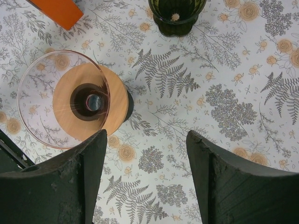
[request] How far is the dripper at x=70, y=98 displaced sideways from the gripper fingers?
[reply] Roughly 11.6 centimetres left.
[request] For this image, determine the depth of the dripper at x=70, y=98.
[reply] Depth: 27.7 centimetres.
